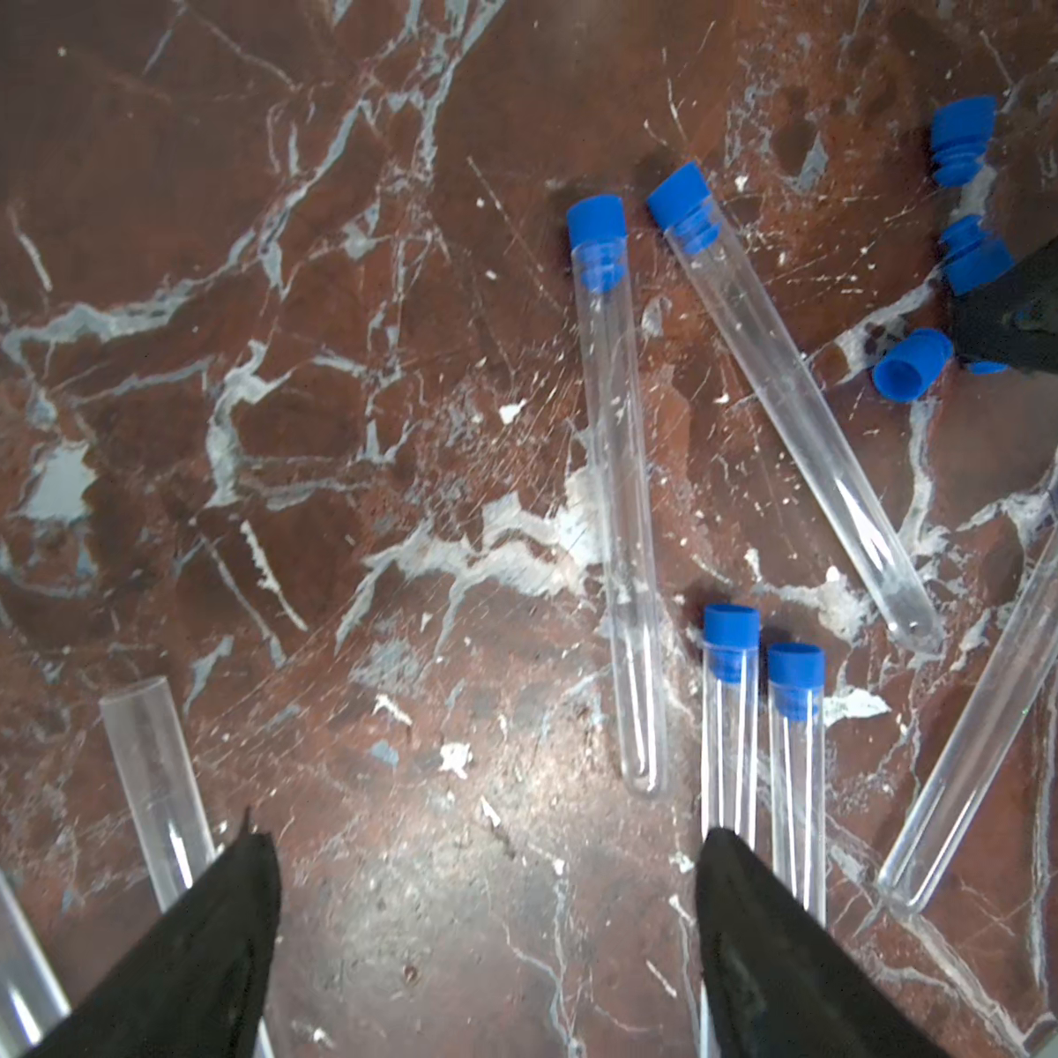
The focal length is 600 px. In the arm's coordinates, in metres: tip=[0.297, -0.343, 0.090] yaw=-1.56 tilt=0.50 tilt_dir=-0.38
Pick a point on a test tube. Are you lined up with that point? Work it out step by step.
Test tube: at (702, 236)
Spot straight below the gripper: (431, 710)
Offset right in the image ~ 0.074 m
Offset up in the image ~ 0.125 m
Image right, in the arm's axes = (cos(yaw), sin(yaw)) = (cos(-1.56), sin(-1.56)) = (0.011, -1.000)
Image up, in the arm's axes = (-sin(yaw), cos(yaw)) = (1.000, 0.011)
Move = offset right * image right + offset up * image up = 0.074 * (0.011, -1.000) + 0.125 * (1.000, 0.011) = (0.126, -0.073) m
Goal = tip + move = (0.297, -0.343) + (0.126, -0.073) = (0.423, -0.416) m
Length of the move = sqrt(0.126**2 + (-0.073)**2) = 0.146 m
Lined up (within 0.02 m)? 0.146 >= 0.02, so no
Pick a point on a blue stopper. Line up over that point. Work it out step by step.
Blue stopper: at (913, 361)
Spot straight below the gripper: (431, 710)
Offset right in the image ~ 0.144 m
Offset up in the image ~ 0.095 m
Image right, in the arm's axes = (cos(yaw), sin(yaw)) = (cos(-1.56), sin(-1.56)) = (0.011, -1.000)
Image up, in the arm's axes = (-sin(yaw), cos(yaw)) = (1.000, 0.011)
Move = offset right * image right + offset up * image up = 0.144 * (0.011, -1.000) + 0.095 * (1.000, 0.011) = (0.097, -0.143) m
Goal = tip + move = (0.297, -0.343) + (0.097, -0.143) = (0.394, -0.486) m
Length of the move = sqrt(0.097**2 + (-0.143)**2) = 0.173 m
Already lined up (within 0.02 m)? 0.173 >= 0.02, so no
